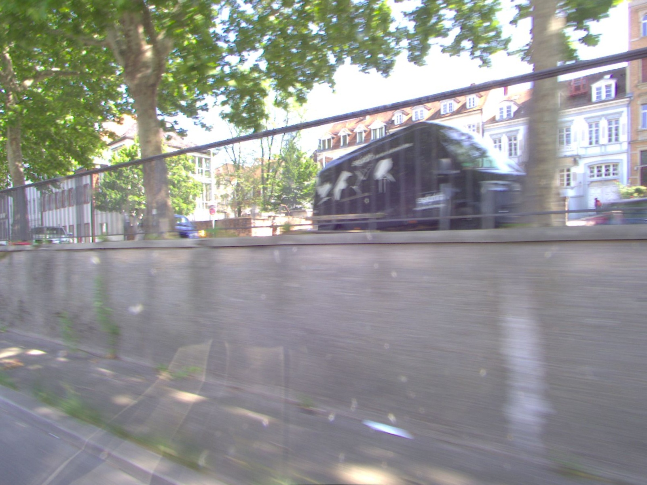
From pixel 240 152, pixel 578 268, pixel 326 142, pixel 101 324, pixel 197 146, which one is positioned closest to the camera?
pixel 578 268

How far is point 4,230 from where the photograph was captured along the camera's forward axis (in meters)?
7.70

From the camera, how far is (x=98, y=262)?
542 cm

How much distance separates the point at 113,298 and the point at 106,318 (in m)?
0.26

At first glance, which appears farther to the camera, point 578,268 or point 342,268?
point 342,268

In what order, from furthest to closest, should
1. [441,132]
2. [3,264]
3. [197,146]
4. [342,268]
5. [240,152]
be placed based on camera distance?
[3,264] → [197,146] → [240,152] → [342,268] → [441,132]

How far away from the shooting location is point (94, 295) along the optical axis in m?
5.13

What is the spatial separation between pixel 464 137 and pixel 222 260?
2562mm

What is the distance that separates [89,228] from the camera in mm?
5812

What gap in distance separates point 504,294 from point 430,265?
53 centimetres

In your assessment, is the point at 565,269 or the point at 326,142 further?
the point at 326,142

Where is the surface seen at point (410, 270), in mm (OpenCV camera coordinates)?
(651, 197, 2931)

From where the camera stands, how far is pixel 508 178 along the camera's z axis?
6332 mm

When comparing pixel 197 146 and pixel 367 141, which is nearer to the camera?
pixel 367 141

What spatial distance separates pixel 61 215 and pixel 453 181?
21.4 ft

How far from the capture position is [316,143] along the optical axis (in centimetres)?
364

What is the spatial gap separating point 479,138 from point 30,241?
7.64m

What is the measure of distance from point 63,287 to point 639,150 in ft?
136

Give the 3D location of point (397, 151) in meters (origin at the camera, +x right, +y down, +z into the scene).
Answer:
(0.59, -0.70, 3.17)

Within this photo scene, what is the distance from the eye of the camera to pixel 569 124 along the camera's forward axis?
2447 mm

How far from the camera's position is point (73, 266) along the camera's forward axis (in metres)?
5.82

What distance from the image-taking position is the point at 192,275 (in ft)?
14.2

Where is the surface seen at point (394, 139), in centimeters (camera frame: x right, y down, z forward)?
(56, -78, 313)
